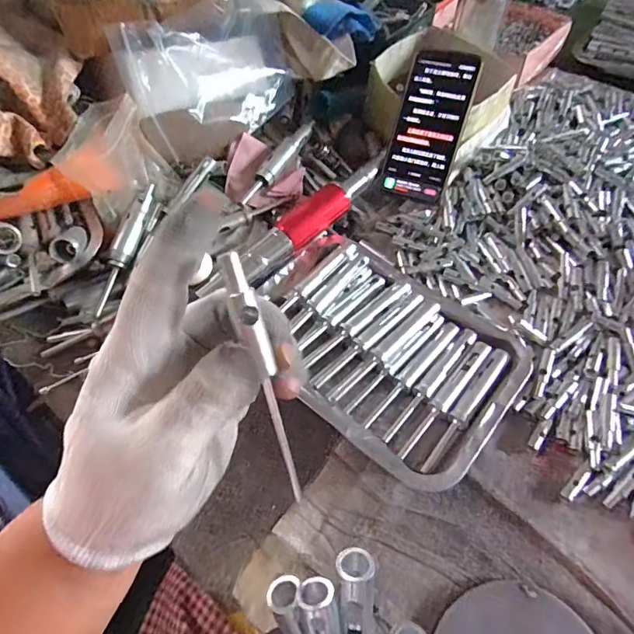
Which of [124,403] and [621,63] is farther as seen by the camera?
[621,63]

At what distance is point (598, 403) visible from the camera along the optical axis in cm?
41.0

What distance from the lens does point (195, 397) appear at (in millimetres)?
166

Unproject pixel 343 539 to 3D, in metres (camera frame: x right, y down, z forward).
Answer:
(0.021, 0.181, 0.364)

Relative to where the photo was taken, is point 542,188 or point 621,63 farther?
point 621,63

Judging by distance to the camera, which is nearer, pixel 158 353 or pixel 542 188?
pixel 158 353

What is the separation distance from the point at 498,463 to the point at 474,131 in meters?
0.384

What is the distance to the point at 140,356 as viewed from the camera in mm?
178

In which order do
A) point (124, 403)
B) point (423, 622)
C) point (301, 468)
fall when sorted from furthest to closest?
point (301, 468) → point (423, 622) → point (124, 403)

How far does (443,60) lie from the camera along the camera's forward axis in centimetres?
49.5

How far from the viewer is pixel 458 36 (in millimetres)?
617

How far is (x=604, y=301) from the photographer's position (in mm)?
466

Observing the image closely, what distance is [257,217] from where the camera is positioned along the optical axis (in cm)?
51.7

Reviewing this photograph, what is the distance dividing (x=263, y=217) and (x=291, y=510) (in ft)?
1.038

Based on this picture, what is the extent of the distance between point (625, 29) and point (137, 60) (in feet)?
2.356

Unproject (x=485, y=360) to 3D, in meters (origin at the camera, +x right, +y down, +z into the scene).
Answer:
(0.162, 0.042, 0.430)

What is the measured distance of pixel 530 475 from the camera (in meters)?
0.397

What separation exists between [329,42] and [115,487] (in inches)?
21.10

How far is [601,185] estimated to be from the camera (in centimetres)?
51.2

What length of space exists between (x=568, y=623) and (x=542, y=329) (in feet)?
0.833

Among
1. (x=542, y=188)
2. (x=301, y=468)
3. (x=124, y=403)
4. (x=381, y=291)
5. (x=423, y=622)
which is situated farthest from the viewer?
(x=542, y=188)

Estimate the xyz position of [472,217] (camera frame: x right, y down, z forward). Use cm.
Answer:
(17.8, -11.4, 51.4)

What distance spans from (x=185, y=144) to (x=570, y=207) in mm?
440
